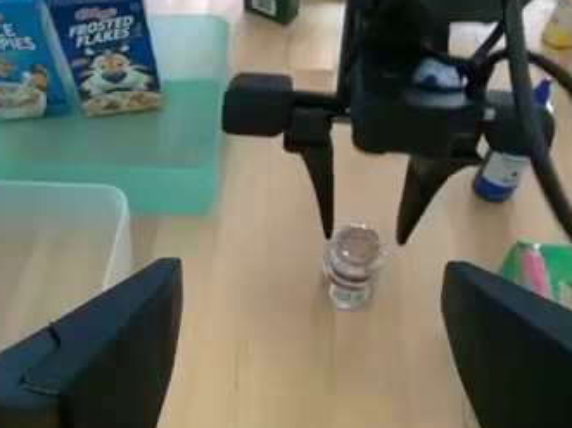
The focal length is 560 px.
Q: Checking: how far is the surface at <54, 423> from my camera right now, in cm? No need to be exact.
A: It's 6 cm away.
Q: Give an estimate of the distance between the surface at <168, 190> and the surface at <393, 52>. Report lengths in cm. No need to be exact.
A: My estimate is 20 cm.
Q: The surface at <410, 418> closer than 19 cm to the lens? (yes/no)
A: No.
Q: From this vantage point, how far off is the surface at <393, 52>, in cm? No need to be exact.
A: 29 cm from the camera.
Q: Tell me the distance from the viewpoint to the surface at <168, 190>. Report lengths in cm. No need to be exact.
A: It's 42 cm away.
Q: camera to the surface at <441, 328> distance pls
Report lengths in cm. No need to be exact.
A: 41 cm from the camera.
